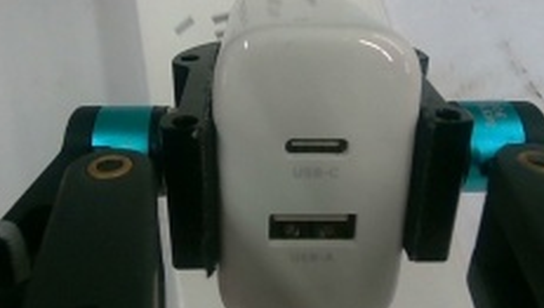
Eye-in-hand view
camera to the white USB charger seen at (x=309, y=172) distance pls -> 3.3 inches
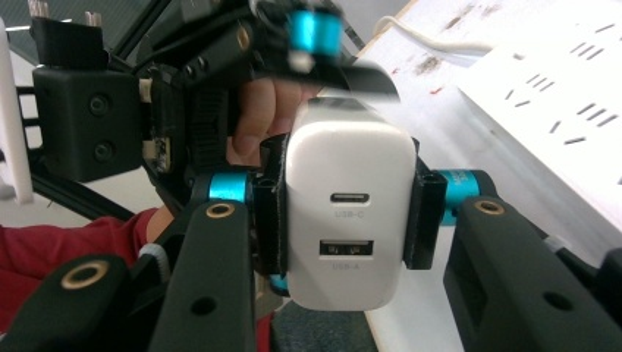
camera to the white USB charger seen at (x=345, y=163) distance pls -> 3.2 inches
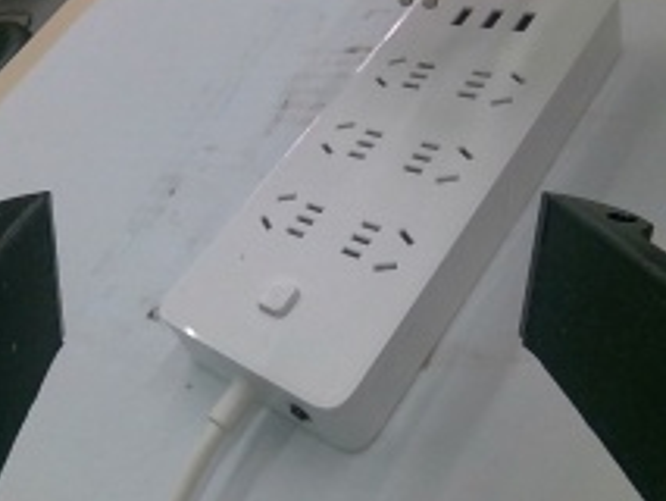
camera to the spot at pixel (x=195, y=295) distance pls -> 9.7 inches
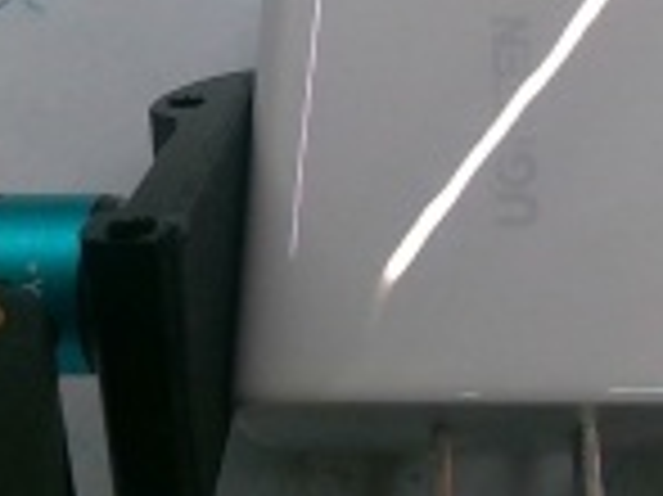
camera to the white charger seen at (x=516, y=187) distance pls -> 3.2 inches
